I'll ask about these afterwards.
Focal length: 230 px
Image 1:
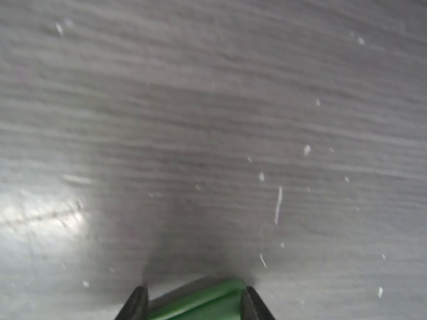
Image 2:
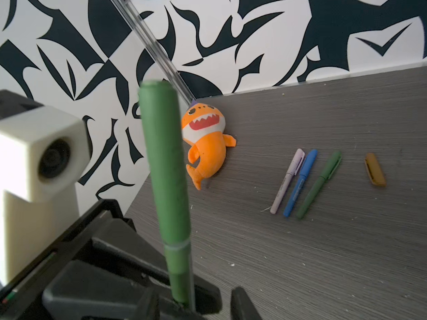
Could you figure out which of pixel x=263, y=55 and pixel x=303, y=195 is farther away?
pixel x=263, y=55
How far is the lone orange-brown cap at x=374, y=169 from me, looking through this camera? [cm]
38.3 cm
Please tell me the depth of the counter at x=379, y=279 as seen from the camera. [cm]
30.9 cm
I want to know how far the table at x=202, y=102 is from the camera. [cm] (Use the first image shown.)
8.1 cm
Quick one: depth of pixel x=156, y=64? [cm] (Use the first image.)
7.4 cm
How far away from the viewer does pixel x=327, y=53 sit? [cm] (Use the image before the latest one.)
8.9 cm
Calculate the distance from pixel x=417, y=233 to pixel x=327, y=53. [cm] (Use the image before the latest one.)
10.9 cm
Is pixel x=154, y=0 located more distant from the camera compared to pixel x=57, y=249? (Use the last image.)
yes
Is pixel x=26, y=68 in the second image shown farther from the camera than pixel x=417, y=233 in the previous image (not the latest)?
yes
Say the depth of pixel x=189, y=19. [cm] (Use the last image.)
65.4 cm
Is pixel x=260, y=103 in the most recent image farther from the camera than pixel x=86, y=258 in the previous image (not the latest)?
yes
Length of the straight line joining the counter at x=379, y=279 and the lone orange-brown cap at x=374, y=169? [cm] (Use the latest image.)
15.6 cm
